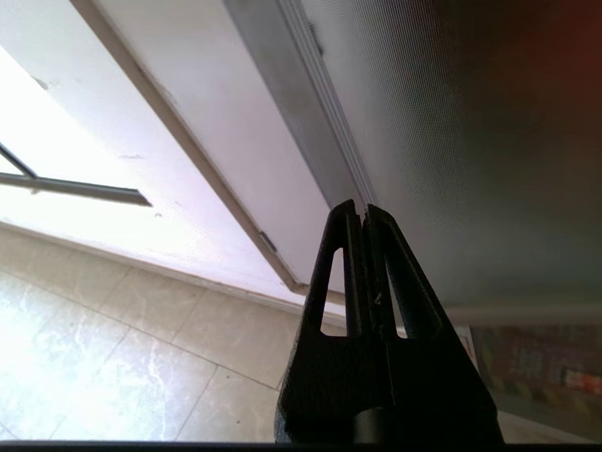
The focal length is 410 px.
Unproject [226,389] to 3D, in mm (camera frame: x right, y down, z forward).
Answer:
(-269, 595, 1499)

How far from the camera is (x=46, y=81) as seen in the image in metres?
1.07

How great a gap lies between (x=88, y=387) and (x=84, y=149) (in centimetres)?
100.3

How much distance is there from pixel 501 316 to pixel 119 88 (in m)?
0.90

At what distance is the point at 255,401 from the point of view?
1424 millimetres

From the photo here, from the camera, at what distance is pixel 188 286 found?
191.9 cm

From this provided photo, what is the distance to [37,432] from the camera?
1693 mm

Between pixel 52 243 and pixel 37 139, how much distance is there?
124.5cm

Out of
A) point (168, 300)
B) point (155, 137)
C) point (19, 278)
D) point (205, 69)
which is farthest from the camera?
point (19, 278)

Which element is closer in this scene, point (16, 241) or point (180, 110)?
point (180, 110)

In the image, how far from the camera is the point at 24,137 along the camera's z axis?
66.94 inches

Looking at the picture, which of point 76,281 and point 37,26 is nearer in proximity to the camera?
point 37,26

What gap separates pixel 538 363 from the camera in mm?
658

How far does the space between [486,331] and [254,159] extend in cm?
61.0

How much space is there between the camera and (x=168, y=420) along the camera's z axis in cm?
151.9

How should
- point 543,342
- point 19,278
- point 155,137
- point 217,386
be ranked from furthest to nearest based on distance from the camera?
1. point 19,278
2. point 217,386
3. point 155,137
4. point 543,342

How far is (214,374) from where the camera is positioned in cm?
156.2

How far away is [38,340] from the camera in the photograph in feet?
6.89

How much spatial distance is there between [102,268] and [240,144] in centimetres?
169.0

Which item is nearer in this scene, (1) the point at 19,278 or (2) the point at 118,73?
(2) the point at 118,73

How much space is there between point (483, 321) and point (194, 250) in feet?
3.85

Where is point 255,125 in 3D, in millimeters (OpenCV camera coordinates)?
(-94, -210, 857)

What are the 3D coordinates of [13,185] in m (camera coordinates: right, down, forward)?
(-1.457, -0.205, 2.149)
